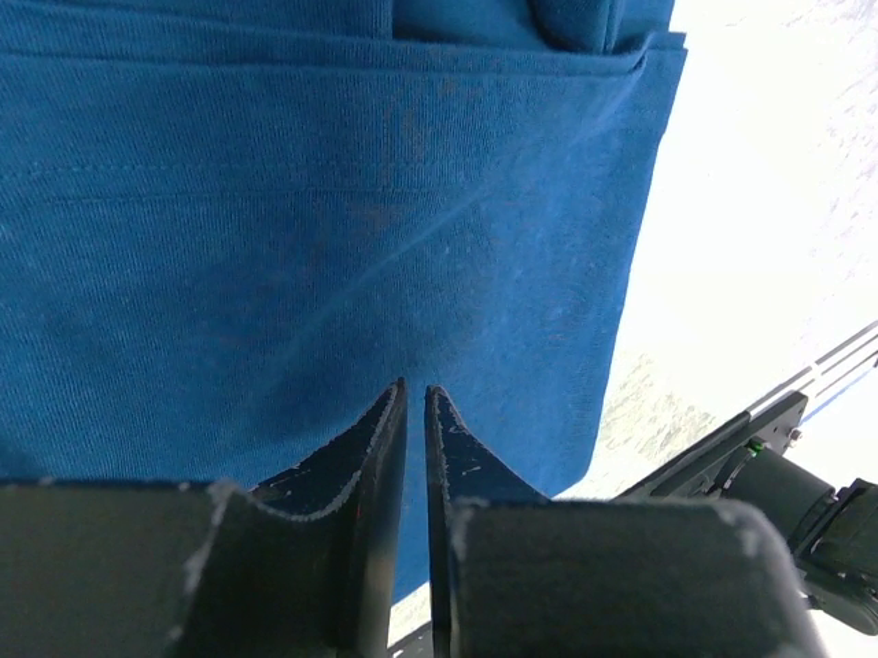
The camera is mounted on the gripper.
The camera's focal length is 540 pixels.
The blue cloth seen at (279,206): still ahead of the fingertips after they advance 3 centimetres in the direction they face? (yes/no)
no
Looking at the image, does the blue cloth seen at (279,206) sit to the right of the end effector? (yes/no)
no
